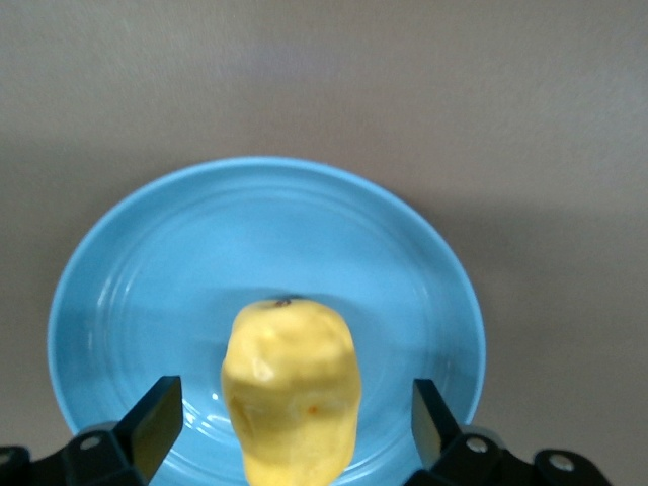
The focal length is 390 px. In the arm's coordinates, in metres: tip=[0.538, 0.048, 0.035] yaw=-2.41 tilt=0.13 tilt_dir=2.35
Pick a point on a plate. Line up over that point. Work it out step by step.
Plate: pixel (221, 235)
Going straight down, the gripper lands at: (300, 387)
Gap right in the image: about -0.037 m
Gap up in the image: about 0.057 m
Image right, in the arm's axes = (cos(yaw), sin(yaw)) = (cos(-2.41), sin(-2.41)) = (-0.744, -0.668)
Image up, in the arm's axes = (-sin(yaw), cos(yaw)) = (0.668, -0.744)
Move = gap right * image right + gap up * image up = -0.037 * (-0.744, -0.668) + 0.057 * (0.668, -0.744) = (0.066, -0.018) m
Target = tip + move = (0.538, 0.048) + (0.066, -0.018) = (0.604, 0.030) m
Distance to move = sqrt(0.066^2 + (-0.018)^2) = 0.068 m
Lined up before moving (within 0.02 m)? 0.068 >= 0.02, so no
